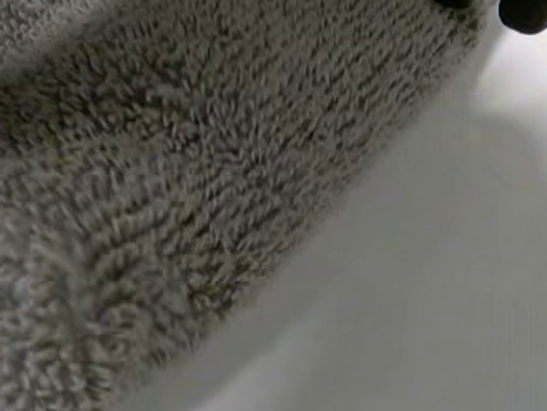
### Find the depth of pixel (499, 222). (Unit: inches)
9.0

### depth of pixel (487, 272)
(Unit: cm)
21.5

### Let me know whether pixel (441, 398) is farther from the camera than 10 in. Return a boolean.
false

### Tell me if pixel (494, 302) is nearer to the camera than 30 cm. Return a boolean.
true

